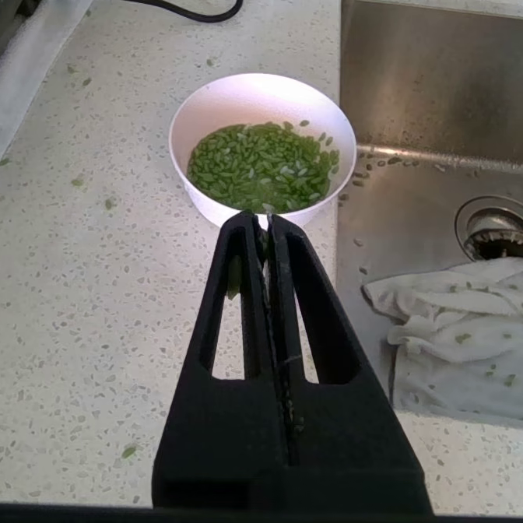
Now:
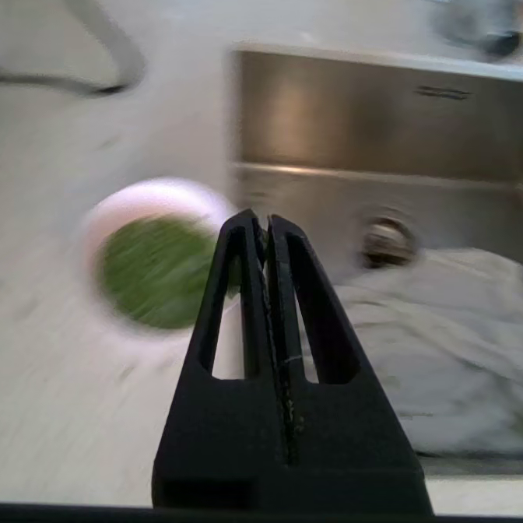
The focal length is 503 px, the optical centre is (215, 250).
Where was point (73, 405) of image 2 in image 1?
[144, 301]
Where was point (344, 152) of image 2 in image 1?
[451, 133]
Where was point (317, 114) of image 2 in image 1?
[429, 82]
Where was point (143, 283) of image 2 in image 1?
[236, 180]
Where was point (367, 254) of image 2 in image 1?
[478, 240]
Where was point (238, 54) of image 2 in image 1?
[350, 1]
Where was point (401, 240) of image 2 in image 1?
[518, 232]
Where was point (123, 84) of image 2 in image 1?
[230, 15]
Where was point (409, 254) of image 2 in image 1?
out of view
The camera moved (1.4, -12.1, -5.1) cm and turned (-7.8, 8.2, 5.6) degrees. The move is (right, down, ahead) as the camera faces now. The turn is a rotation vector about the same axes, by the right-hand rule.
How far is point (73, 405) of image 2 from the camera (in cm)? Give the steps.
In image 1: (144, 301)
Lens distortion: small
Without the rotation = (144, 301) rotated by (7.8, -8.2, -5.6) degrees = (71, 243)
Disparity in y = 243 - 405 = -162 px
Pixels from centre = 243 - 250 = -7 px
Depth = (focal length * move down - pixels from centre * move ahead) / disparity = (503 * (-12.1) - (-7) * (-5.1)) / (-162) = (-6086.3 - 35.7) / (-162) = -6122 / (-162) = 37.8 cm
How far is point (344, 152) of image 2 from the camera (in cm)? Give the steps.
In image 1: (451, 133)
Lens distortion: small
Without the rotation = (451, 133) rotated by (7.8, -8.2, -5.6) degrees = (361, 47)
Disparity in y = 47 - 152 = -105 px
Pixels from centre = 47 - 250 = -203 px
Depth = (focal length * move down - pixels from centre * move ahead) / disparity = (503 * (-12.1) - (-203) * (-5.1)) / (-105) = (-6086.3 - 1035.3) / (-105) = -7121.6 / (-105) = 67.8 cm
